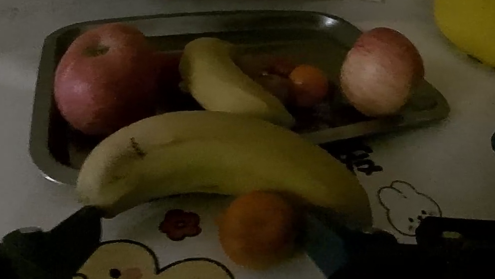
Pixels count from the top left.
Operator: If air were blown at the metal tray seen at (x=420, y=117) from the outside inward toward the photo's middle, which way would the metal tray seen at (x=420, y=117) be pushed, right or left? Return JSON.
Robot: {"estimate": "left"}
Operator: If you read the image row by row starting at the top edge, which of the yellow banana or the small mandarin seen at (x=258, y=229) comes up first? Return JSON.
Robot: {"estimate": "the yellow banana"}
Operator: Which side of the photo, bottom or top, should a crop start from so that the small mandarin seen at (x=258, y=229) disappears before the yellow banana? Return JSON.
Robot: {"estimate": "bottom"}
